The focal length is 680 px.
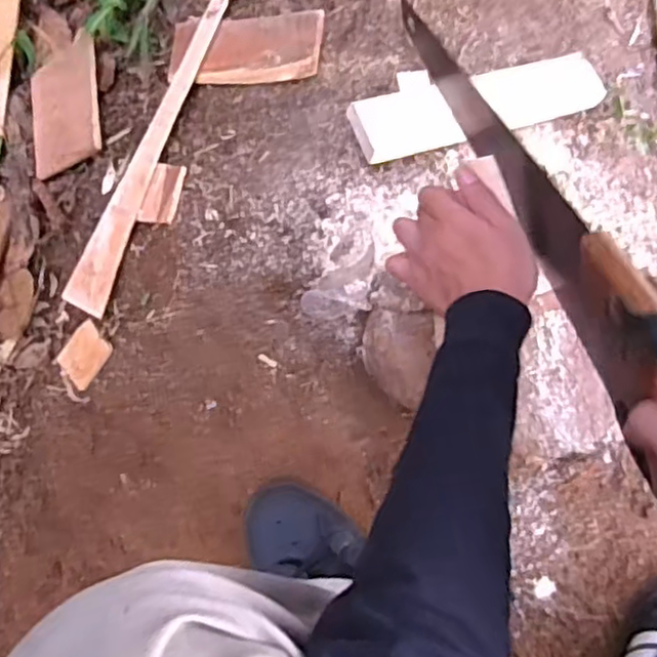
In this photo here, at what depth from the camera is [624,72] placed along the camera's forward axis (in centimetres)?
81.0

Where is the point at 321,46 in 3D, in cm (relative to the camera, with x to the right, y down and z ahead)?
(-0.8, -33.2, 76.1)

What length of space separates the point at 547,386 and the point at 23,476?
1.874 feet

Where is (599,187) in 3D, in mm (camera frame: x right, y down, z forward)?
(313, -168, 772)

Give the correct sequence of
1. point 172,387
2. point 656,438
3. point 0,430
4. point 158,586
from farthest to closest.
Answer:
1. point 0,430
2. point 172,387
3. point 656,438
4. point 158,586

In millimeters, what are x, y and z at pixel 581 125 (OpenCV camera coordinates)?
(295, -240, 771)

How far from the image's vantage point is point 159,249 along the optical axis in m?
0.743

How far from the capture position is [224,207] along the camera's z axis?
2.426ft

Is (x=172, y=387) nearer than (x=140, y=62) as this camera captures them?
Yes

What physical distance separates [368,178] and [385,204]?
0.117 ft

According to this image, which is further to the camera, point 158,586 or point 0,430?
point 0,430

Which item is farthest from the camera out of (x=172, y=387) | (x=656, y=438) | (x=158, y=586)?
(x=172, y=387)

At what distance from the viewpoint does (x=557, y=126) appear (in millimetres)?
765

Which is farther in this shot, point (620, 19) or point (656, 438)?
point (620, 19)

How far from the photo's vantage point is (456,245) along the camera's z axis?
1.668 feet

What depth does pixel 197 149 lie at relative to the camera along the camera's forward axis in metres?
0.770

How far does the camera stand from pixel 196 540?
67.7 centimetres

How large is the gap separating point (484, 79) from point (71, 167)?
511 millimetres

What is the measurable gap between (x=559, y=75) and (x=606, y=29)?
0.449ft

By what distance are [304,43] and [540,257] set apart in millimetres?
403

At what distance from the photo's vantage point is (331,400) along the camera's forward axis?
687 millimetres

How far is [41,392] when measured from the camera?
796 mm

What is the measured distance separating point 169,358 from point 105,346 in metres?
0.089
